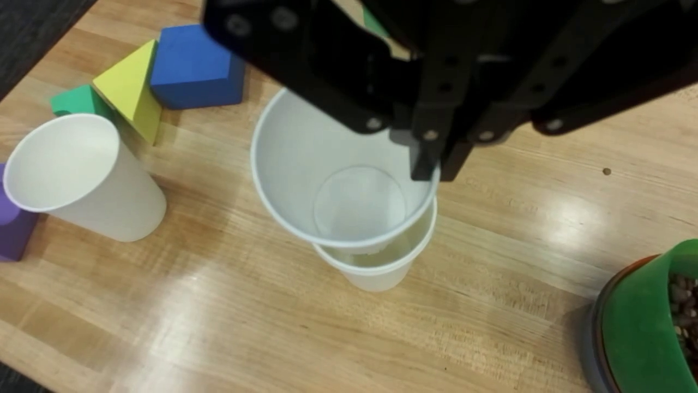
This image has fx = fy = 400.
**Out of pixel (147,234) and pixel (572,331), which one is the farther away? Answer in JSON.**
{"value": "pixel (147,234)"}

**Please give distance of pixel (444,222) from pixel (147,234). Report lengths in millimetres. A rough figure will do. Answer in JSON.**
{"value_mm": 279}

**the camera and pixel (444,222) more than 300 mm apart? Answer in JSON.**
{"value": true}

